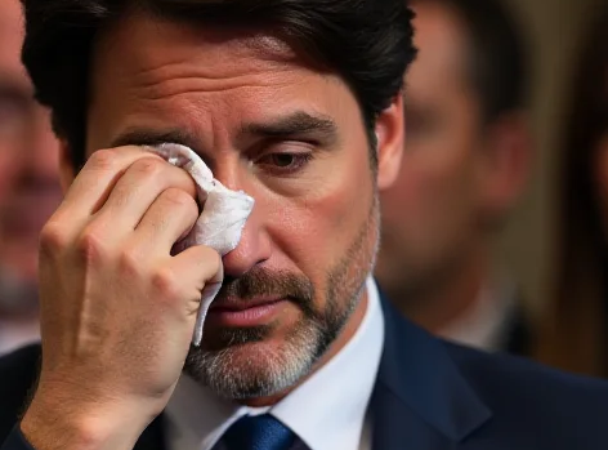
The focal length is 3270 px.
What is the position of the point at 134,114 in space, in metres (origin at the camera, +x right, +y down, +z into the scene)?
(-0.22, -0.14, 4.16)

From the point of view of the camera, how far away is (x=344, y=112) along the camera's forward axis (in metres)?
4.23

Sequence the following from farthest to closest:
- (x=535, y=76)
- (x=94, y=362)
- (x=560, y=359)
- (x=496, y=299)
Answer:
(x=535, y=76)
(x=496, y=299)
(x=560, y=359)
(x=94, y=362)

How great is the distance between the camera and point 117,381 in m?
3.78

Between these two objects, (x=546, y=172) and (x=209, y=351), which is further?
(x=546, y=172)

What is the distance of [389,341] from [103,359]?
76 cm

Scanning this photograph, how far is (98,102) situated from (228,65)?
29 cm

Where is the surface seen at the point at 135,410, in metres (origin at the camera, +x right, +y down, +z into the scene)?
(-0.19, 0.21, 3.78)

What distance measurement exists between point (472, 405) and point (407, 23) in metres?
0.53

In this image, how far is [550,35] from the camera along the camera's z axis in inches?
416

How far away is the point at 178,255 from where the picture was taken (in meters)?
3.82

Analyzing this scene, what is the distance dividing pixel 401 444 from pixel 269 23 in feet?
1.86

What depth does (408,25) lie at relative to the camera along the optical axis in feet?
14.7

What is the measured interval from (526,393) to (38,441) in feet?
2.80

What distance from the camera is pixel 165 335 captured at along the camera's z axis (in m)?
3.79

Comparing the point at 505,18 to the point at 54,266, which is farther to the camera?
the point at 505,18

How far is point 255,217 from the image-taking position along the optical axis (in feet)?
13.3

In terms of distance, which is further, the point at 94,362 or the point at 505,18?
the point at 505,18

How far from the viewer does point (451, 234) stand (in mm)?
7565

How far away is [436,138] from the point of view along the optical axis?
749 cm

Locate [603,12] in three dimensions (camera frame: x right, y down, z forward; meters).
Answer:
(0.64, -0.45, 7.00)

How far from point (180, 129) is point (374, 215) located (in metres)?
0.40

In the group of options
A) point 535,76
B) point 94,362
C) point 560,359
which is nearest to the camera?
point 94,362
